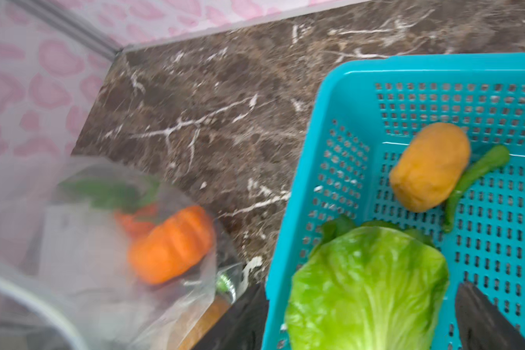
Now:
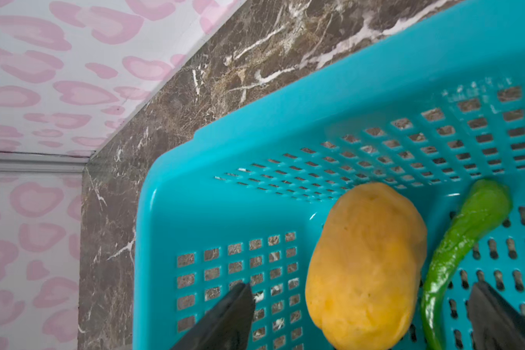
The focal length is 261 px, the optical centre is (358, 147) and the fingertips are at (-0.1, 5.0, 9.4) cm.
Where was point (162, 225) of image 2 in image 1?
[336, 95]
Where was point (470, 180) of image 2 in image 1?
[492, 144]
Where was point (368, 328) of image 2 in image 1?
[435, 183]
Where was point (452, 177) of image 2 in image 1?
[484, 139]
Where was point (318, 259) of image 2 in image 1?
[419, 143]
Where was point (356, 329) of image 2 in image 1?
[428, 183]
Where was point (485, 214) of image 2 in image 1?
[498, 157]
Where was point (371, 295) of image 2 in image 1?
[444, 166]
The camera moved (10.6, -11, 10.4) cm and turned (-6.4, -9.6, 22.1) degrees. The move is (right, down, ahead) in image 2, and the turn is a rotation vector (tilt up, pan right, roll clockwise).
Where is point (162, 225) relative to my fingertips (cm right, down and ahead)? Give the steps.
In image 1: (336, 95)
Lens distortion: small
Without the rotation = (336, 95) rotated by (6.4, 9.6, -22.1) degrees = (355, 69)
Shift in x = 355 − 162 = 193 px
Pixels from centre = 355 − 358 = -3 px
Depth = (focal length × move right − pixels from centre × move ahead) / shift = (261 × 10.6 − (-3) × 10.4) / 193 = (2766.6 − (-31.2)) / 193 = 2797.8 / 193 = 14.5 cm
Right of the camera ≈ -11.0 cm
Down from the camera ≈ 4.0 cm
Offset = (right, down, depth) − fingertips = (-11.0, 4.0, 14.5) − (-0.1, 5.0, 9.4) = (-10.9, -1.0, 5.1) cm
Between the fingers? no
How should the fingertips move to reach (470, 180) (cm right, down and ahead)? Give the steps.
In image 1: (492, 144)
Lens distortion: small
Without the rotation = (492, 144) rotated by (6.4, 9.6, -22.1) degrees = (537, 47)
Shift in y = 47 − 180 = -133 px
Pixels from centre = 47 − 147 = -100 px
Depth = (focal length × move down − pixels from centre × move ahead) / shift = (261 × (-11) − (-100) × 10.4) / (-133) = (-2871 − (-1040)) / (-133) = -1831 / (-133) = 13.8 cm
Right of the camera = (x − centre x) × depth / focal length = (470 − 358) × 13.8 / 261 = 5.9 cm
Down from the camera = (y − centre y) × depth / focal length = (180 − 147) × 13.8 / 261 = 1.7 cm
Offset = (right, down, depth) − fingertips = (5.9, 1.7, 13.8) − (-0.1, 5.0, 9.4) = (6.0, -3.3, 4.4) cm
Between the fingers? no
